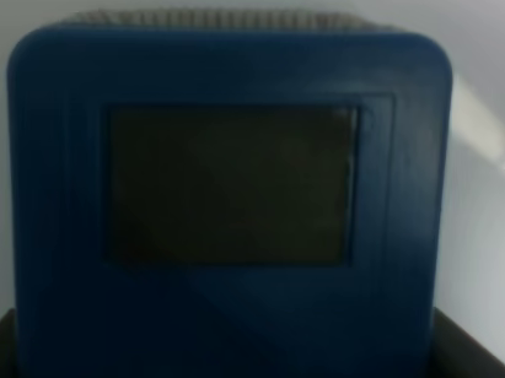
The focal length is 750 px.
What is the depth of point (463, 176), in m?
0.14
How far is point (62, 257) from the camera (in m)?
0.10
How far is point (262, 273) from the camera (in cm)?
10.3
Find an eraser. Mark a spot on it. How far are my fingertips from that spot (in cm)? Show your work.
Where the fingertips would meet: at (214, 376), depth ≈ 12.0 cm
Eraser: at (227, 263), depth ≈ 10.2 cm
Forward = object depth − fingertip depth = 10.2 − 12.0 = -1.8 cm
Right of the fingertips ≈ 0.1 cm
Down from the fingertips ≈ -2.0 cm
Total distance = √(forward² + right² + down²) = √((-1.8)² + 0.1² + (-2.0)²) = 2.7 cm
